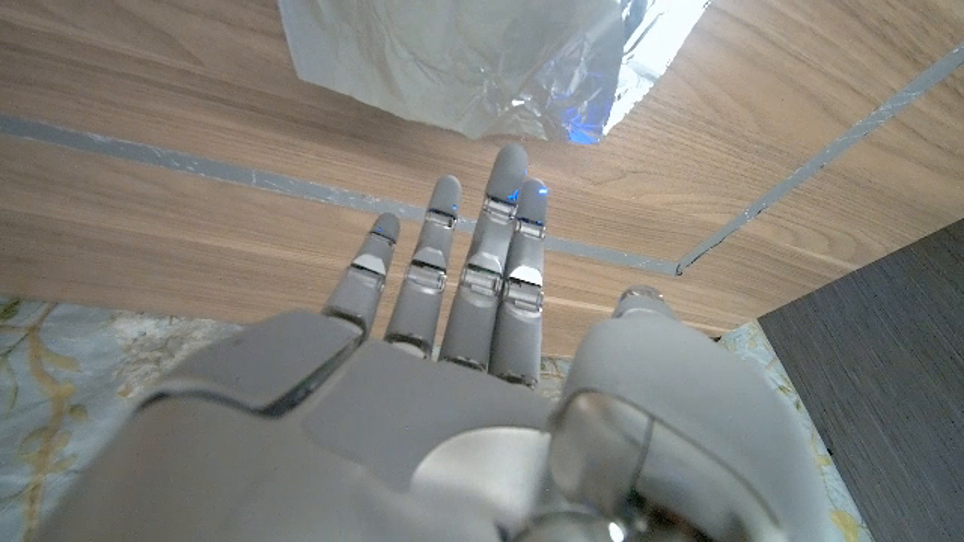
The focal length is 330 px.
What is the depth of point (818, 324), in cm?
131.7
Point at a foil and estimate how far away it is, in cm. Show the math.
Location: (530, 68)
Edges: (297, 71), (665, 71)
Apparent size = 665 - 297 = 368 px
Physical size ≈ 22.5 cm
Depth = focal length * physical size / apparent size = 330 * 22.5 / 368 = 20.2 cm
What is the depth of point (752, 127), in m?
0.24
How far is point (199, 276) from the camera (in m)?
0.36
